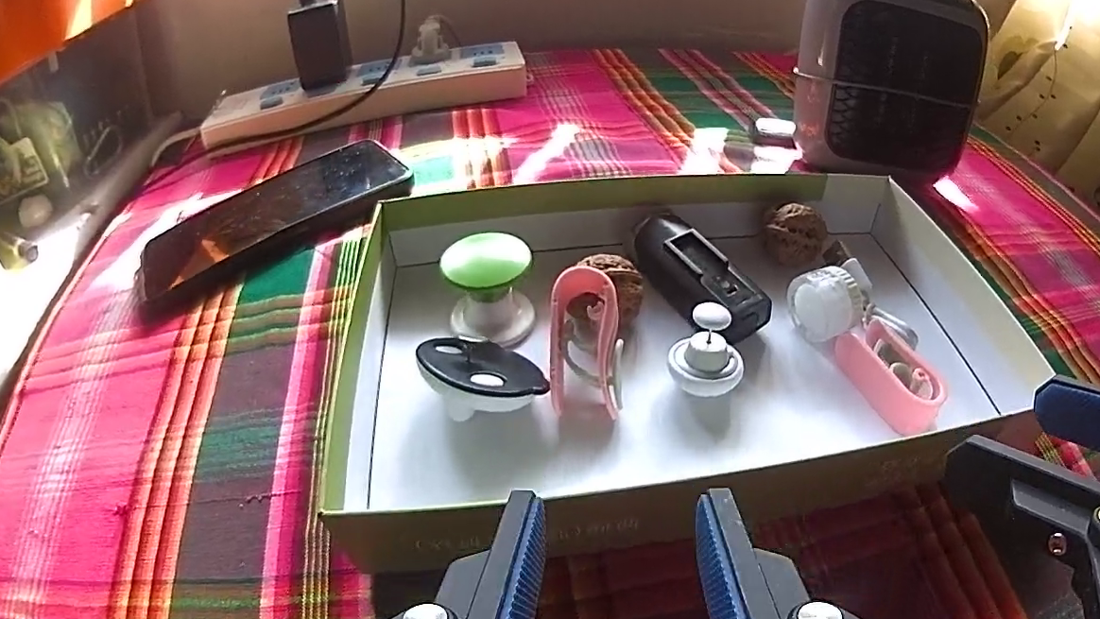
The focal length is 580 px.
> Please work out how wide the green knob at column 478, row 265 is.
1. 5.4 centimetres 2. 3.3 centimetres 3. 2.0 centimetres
2
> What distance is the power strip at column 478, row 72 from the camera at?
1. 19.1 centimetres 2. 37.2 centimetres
2
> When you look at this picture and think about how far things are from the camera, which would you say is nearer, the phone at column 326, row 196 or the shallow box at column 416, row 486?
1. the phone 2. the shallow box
2
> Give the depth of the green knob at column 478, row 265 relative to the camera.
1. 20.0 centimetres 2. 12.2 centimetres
1
